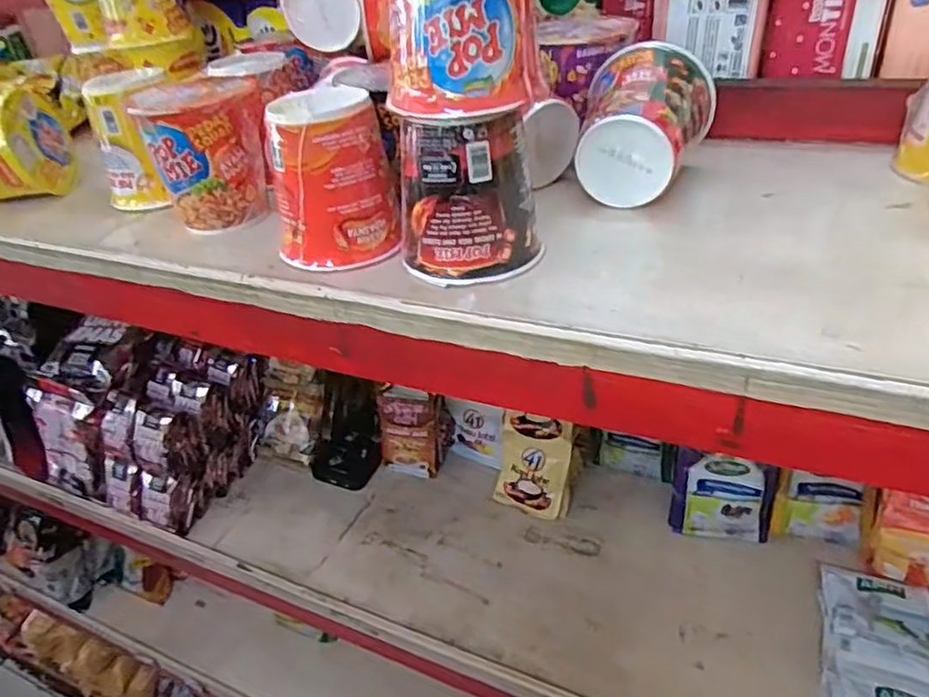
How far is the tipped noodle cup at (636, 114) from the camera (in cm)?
52.0
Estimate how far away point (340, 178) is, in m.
0.435
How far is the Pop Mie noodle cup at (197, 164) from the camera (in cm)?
54.4
